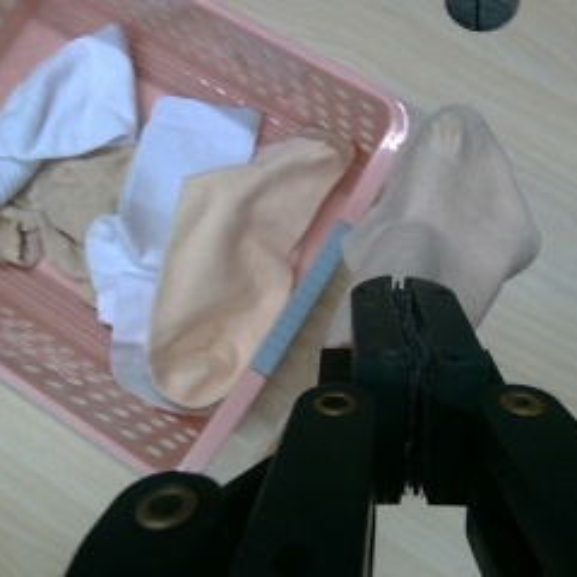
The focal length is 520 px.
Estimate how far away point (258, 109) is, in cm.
33.3
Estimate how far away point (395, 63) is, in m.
0.34
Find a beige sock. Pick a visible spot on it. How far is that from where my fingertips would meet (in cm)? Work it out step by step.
Where the fingertips would meet: pixel (393, 318), depth ≈ 11.2 cm
Beige sock: pixel (248, 205), depth ≈ 28.7 cm
Forward = object depth - fingertip depth = 28.7 - 11.2 = 17.5 cm
Right of the fingertips ≈ -6.6 cm
Down from the fingertips ≈ -5.2 cm
Total distance = √(forward² + right² + down²) = √(17.5² + (-6.6)² + (-5.2)²) = 19.4 cm
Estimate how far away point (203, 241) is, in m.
0.28
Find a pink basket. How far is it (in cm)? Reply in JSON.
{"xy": [3, 311], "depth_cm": 30.6}
